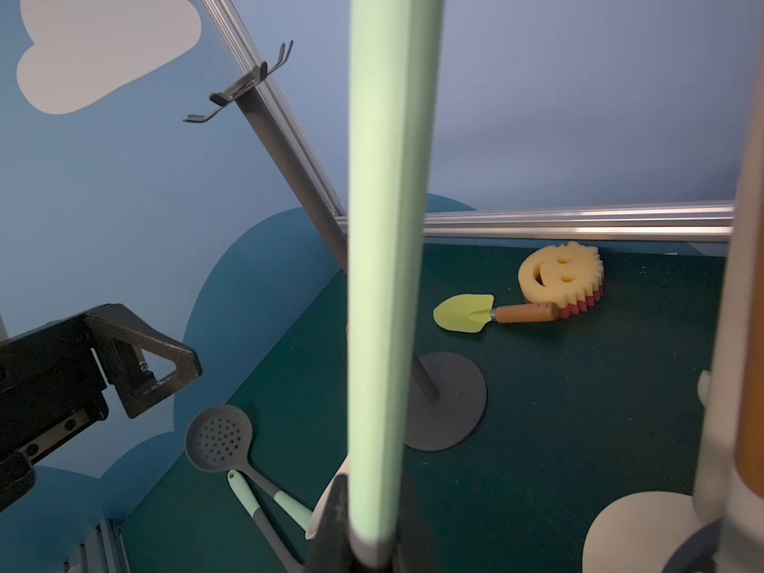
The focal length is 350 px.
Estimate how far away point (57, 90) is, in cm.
51.5
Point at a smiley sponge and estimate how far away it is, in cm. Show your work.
Location: (562, 271)
Edges: (551, 245), (574, 313)
Size in pixels = √((574 - 551)² + (313 - 245)²) = 72 px
Actual size ≈ 9.7 cm
Depth = focal length × actual size / size in pixels = 350 × 9.7 / 72 = 47.2 cm
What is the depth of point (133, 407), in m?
0.21
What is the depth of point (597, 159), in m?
0.45
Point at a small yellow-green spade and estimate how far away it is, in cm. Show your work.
Location: (464, 312)
Edges: (433, 313), (557, 313)
Size in pixels = 557 - 433 = 124 px
Actual size ≈ 18.5 cm
Depth = focal length × actual size / size in pixels = 350 × 18.5 / 124 = 52.2 cm
